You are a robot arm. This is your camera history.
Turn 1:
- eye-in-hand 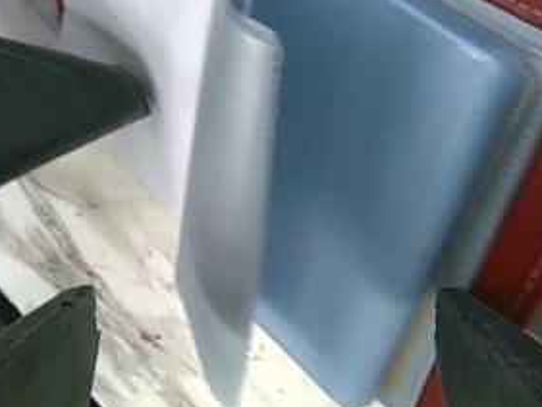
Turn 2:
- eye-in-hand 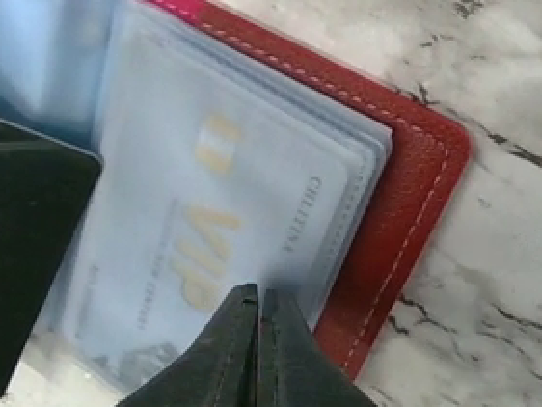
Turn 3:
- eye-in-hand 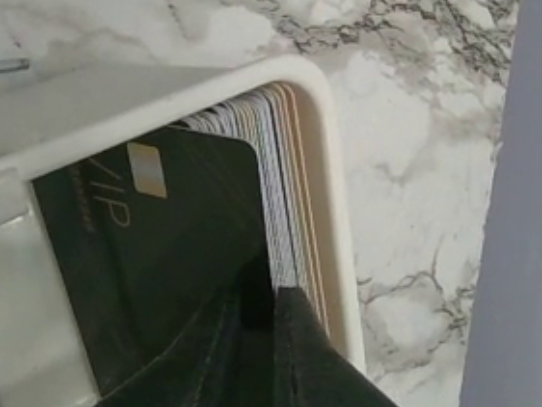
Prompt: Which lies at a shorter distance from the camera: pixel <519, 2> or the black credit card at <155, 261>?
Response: Pretty sure it's the black credit card at <155, 261>.

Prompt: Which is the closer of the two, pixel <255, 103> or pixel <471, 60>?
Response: Pretty sure it's pixel <255, 103>.

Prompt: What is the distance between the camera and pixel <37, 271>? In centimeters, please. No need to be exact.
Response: Maybe 19 centimeters.

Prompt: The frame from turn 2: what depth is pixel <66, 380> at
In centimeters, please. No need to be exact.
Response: Looks like 22 centimeters.

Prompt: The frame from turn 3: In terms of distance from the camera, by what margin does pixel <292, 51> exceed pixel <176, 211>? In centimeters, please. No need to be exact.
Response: Pixel <292, 51> sits 7 centimeters further back.

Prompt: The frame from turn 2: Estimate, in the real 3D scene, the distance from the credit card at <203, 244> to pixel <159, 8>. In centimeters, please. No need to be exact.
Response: About 5 centimeters.

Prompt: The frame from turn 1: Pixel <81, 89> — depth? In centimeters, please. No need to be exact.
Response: Roughly 19 centimeters from the viewpoint.

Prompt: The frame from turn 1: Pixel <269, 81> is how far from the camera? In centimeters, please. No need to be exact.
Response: I'd say 13 centimeters.

